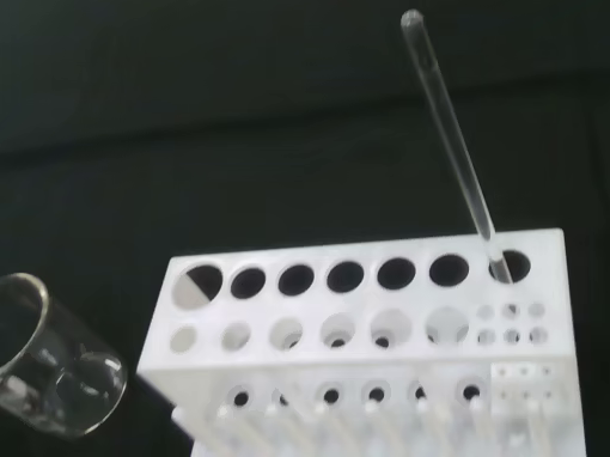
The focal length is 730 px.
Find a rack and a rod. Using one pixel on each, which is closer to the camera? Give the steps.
Rack: pixel (358, 337), depth ~ 37.1 cm
Rod: pixel (452, 146), depth ~ 31.5 cm
Compare the depths: 31.5 < 37.1
Closer: rod
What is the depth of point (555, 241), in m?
0.379
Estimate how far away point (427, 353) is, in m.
0.356
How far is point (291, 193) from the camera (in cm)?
56.2
